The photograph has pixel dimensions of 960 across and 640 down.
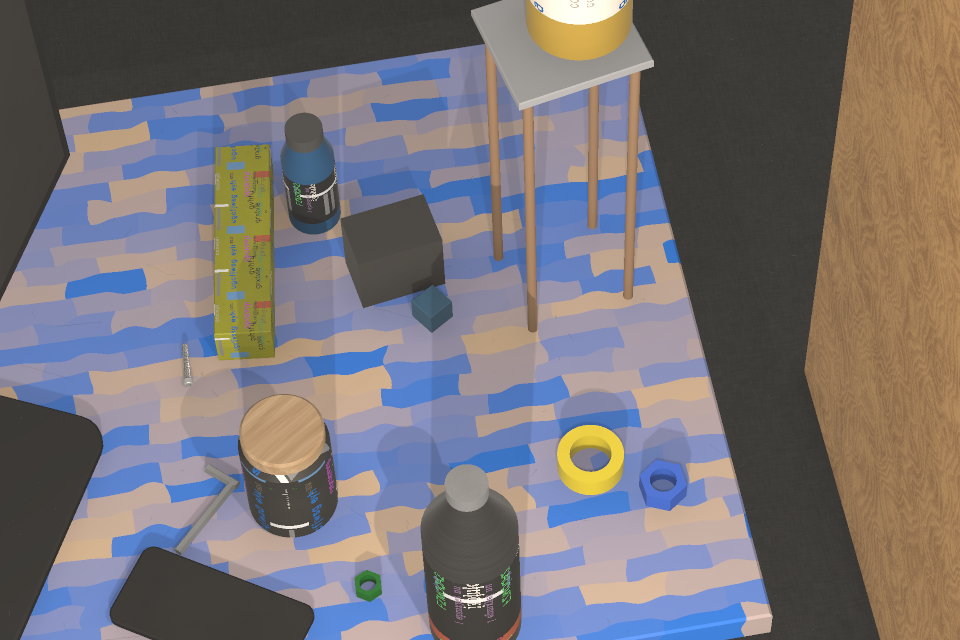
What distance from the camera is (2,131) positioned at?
6.535 ft

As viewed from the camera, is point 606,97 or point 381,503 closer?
point 381,503

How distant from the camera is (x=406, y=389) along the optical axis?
2158 mm

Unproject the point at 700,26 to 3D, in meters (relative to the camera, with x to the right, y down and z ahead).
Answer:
(0.254, -0.338, 3.172)

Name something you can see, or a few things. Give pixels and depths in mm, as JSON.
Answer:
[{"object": "box", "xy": [244, 253], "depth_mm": 2186}, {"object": "nut", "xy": [367, 578], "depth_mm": 2062}]

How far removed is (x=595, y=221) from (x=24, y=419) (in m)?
0.48

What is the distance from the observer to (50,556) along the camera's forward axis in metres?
2.08

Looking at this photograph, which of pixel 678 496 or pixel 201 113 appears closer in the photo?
pixel 678 496

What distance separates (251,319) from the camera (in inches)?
84.71

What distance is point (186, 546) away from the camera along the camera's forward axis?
2082 mm

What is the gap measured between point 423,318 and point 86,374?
0.27 m

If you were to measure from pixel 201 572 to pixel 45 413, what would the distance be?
19.1cm

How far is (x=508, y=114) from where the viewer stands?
2303mm

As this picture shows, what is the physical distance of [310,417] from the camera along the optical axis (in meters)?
2.02

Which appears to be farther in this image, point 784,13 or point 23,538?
point 784,13

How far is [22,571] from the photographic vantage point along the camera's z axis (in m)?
2.07

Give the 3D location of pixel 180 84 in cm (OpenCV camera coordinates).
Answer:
(-34.3, -26.9, 314.7)

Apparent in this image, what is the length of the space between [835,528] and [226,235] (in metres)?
0.88
